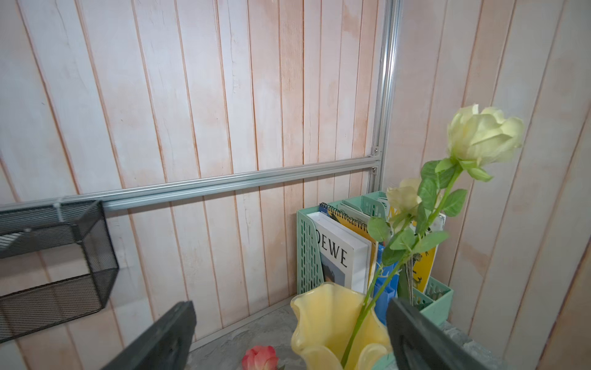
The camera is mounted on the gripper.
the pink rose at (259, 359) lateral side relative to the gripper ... left
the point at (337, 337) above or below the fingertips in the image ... below
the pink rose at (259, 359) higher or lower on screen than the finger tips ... lower
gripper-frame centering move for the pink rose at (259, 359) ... left 6.2 cm; down 38.4 cm
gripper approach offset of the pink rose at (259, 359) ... 16.5 cm
